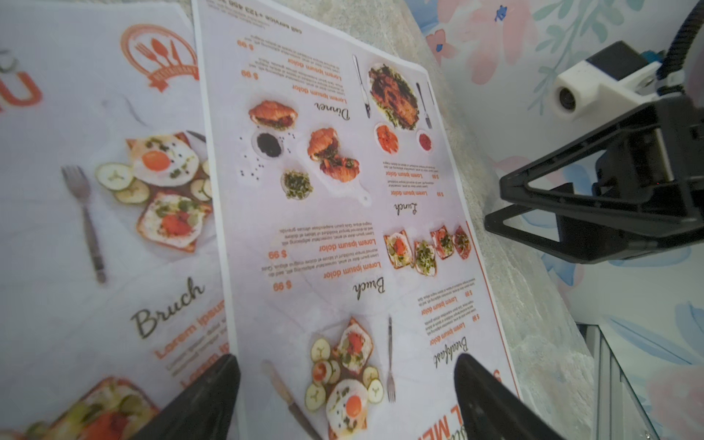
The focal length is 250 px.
In the photo, is the top menu further right or further left than the menus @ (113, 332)? Answer in JSON. -> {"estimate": "right"}
If someone dragged the menus to the top menu, would that drag bring the object closer to the camera or farther from it? Answer in JSON. -> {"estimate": "farther"}
In the camera frame, which vertical direction should the end effector take to move away from the menus: up or down? Answer in JSON. -> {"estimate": "down"}
